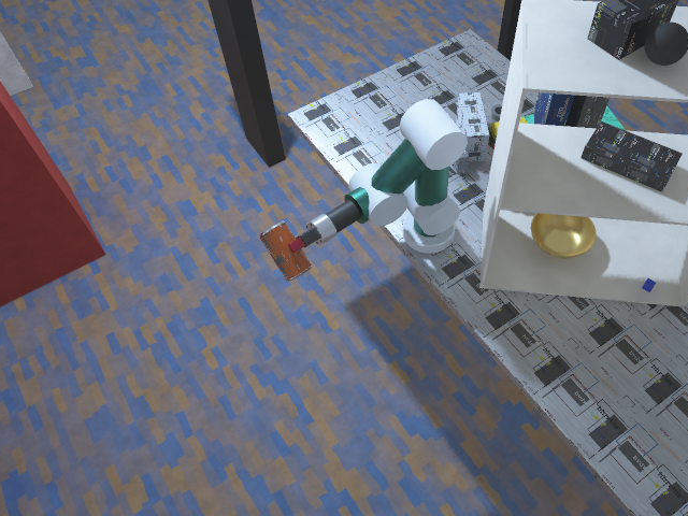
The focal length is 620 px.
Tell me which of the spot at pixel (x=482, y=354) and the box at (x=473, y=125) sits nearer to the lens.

box at (x=473, y=125)

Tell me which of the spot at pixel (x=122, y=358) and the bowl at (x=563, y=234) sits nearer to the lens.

bowl at (x=563, y=234)

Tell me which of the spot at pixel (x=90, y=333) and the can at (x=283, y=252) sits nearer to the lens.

can at (x=283, y=252)

